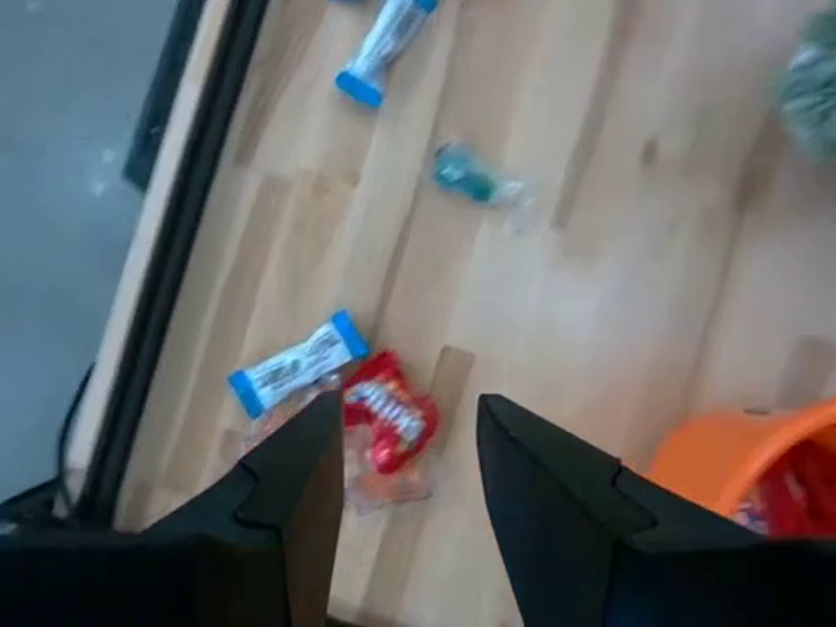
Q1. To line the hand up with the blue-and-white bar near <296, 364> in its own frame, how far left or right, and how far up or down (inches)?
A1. left 2.1 inches / down 3.9 inches

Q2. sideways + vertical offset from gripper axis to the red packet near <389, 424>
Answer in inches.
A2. right 0.2 inches / down 5.1 inches

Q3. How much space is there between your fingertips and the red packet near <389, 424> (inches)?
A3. about 9.9 inches

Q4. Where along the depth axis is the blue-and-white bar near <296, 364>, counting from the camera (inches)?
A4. about 14.7 inches

